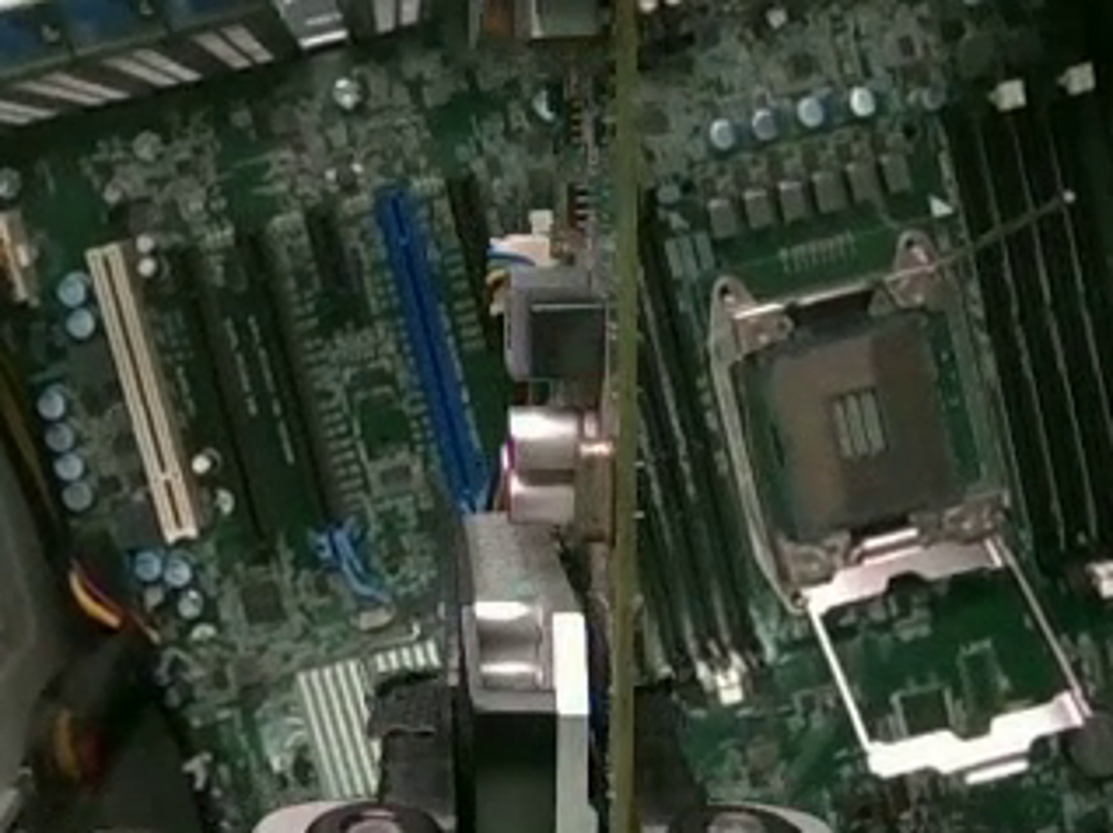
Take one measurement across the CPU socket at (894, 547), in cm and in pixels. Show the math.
True span ≈ 13.7 cm
Edges: (814, 289), (964, 774)
Span in the image = √((964 − 814)² + (774 − 289)²) = 508 px
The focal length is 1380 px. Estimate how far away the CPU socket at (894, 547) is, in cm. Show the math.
Depth = focal length × true span ÷ span in the image = 1380 × 13.7 ÷ 508 = 37.2 cm
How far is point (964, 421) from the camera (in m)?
0.41
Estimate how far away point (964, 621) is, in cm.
41.3
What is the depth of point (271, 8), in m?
0.30
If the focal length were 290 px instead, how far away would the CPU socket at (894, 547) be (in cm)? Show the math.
Depth = focal length × true span ÷ span in the image = 290 × 13.7 ÷ 508 = 7.8 cm
